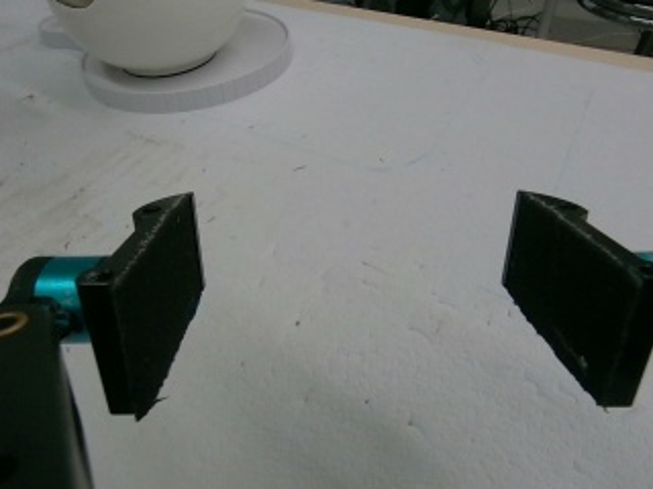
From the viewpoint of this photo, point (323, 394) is 16 centimeters away.
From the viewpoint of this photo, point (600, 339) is 8 centimeters away.
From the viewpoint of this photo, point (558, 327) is 9 centimeters away.
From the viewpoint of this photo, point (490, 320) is 18 centimeters away.
